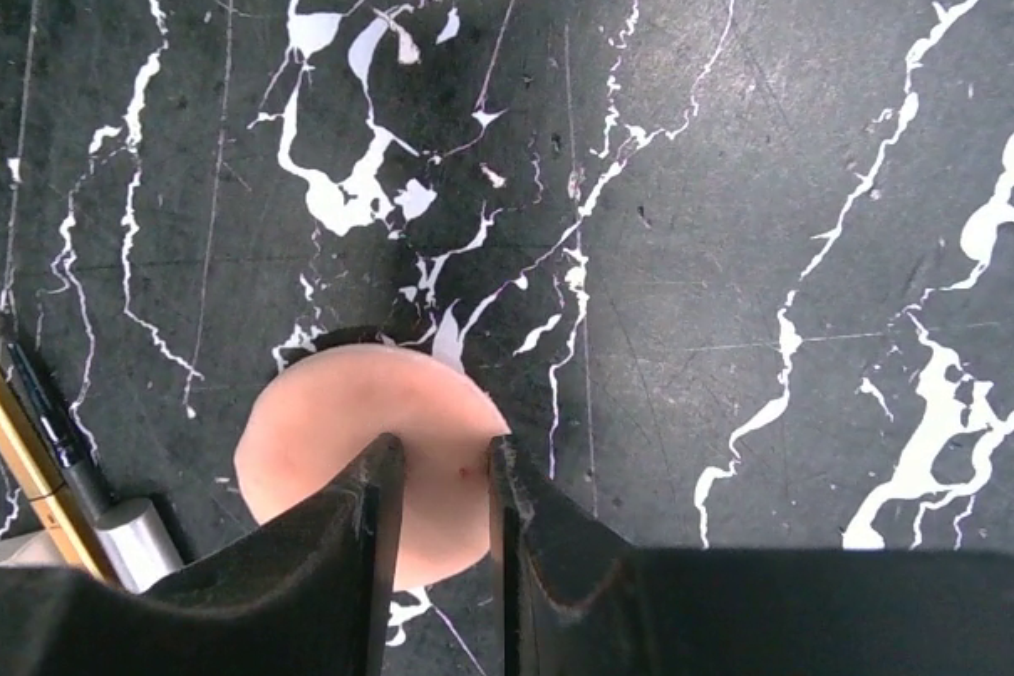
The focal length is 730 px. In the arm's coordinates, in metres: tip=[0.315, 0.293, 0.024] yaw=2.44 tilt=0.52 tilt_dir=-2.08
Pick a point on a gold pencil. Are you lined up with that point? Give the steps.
Gold pencil: at (19, 433)
Where the gripper would land: (440, 452)
Offset right in the image: about -0.095 m
Offset up in the image: about -0.001 m
Image right, in the arm's axes = (cos(yaw), sin(yaw)) = (cos(2.44), sin(2.44)) = (-0.764, 0.645)
Image up, in the arm's axes = (-sin(yaw), cos(yaw)) = (-0.645, -0.764)
Move = offset right * image right + offset up * image up = -0.095 * (-0.764, 0.645) + (-0.001) * (-0.645, -0.764) = (0.073, -0.061) m
Goal = tip + move = (0.315, 0.293) + (0.073, -0.061) = (0.388, 0.232) m
Length of the move = sqrt(0.073^2 + (-0.061)^2) = 0.095 m
Lined up (within 0.02 m)? 0.095 >= 0.02, so no
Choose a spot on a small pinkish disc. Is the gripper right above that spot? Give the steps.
Small pinkish disc: at (322, 416)
Where the gripper would land: (440, 452)
Offset right in the image: about -0.024 m
Offset up in the image: about 0.007 m
Image right, in the arm's axes = (cos(yaw), sin(yaw)) = (cos(2.44), sin(2.44)) = (-0.764, 0.645)
Image up, in the arm's axes = (-sin(yaw), cos(yaw)) = (-0.645, -0.764)
Move = offset right * image right + offset up * image up = -0.024 * (-0.764, 0.645) + 0.007 * (-0.645, -0.764) = (0.014, -0.021) m
Goal = tip + move = (0.315, 0.293) + (0.014, -0.021) = (0.329, 0.272) m
Length of the move = sqrt(0.014^2 + (-0.021)^2) = 0.025 m
Lined up (within 0.02 m)? 0.025 >= 0.02, so no
